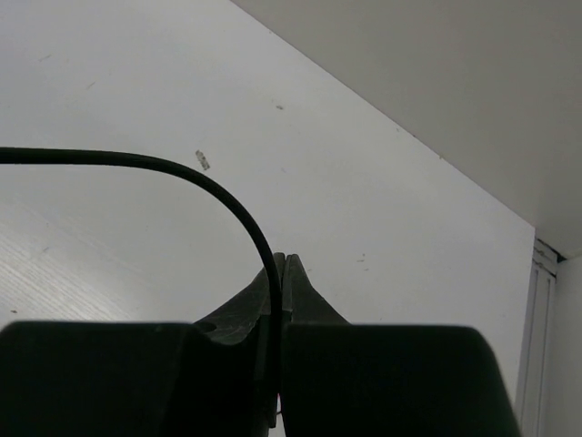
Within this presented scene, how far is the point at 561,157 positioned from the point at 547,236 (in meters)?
0.193

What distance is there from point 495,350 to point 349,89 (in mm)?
492

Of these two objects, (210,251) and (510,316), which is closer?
(210,251)

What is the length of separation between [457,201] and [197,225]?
45.4 cm

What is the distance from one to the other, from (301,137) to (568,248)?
1.868ft

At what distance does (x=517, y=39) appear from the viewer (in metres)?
0.476

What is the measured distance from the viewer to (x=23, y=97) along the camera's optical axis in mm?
424

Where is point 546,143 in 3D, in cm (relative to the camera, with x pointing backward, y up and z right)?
(-56.0, 11.5, 39.2)

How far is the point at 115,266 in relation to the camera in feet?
1.262

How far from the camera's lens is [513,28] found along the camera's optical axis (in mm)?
470

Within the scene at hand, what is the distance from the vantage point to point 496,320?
0.554m

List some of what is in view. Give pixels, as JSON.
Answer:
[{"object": "cord", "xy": [182, 168]}]

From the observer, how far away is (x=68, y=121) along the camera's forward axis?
17.06 inches

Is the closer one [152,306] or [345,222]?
[152,306]

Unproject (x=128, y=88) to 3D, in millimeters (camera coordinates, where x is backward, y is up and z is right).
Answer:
(-483, 173, -233)

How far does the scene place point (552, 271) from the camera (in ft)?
2.246

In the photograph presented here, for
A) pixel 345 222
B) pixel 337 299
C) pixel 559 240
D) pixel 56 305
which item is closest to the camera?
pixel 56 305

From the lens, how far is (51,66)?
1.491 feet
